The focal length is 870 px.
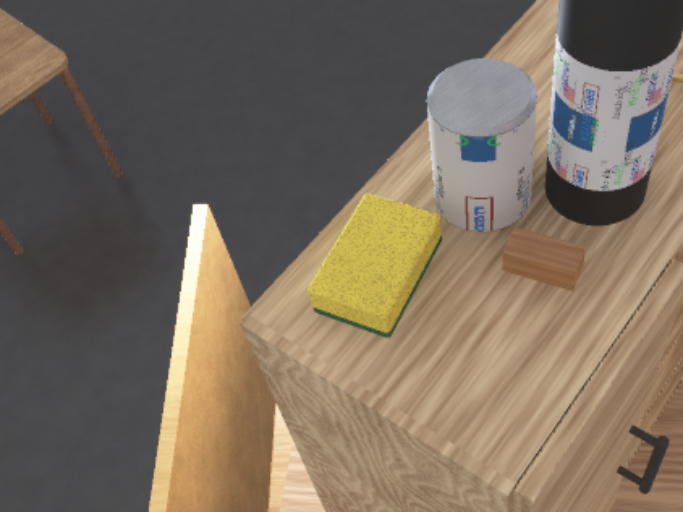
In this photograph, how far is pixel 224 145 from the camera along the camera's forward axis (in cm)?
277.9

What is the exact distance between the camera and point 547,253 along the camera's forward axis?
1.999 ft

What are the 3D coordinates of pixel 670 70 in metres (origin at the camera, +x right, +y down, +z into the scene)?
(0.206, -0.116, 0.544)

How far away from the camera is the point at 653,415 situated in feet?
3.605

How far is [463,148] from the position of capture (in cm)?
58.4

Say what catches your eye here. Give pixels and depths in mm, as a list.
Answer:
- sponge (376, 264): 616 mm
- block (544, 258): 607 mm
- can (483, 143): 576 mm

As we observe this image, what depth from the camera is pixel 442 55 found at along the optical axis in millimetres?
2882

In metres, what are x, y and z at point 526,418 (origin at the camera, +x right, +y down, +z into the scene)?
(0.121, 0.106, 0.562)

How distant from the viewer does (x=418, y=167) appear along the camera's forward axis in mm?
704

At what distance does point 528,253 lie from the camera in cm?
61.2

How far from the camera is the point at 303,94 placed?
2864 mm
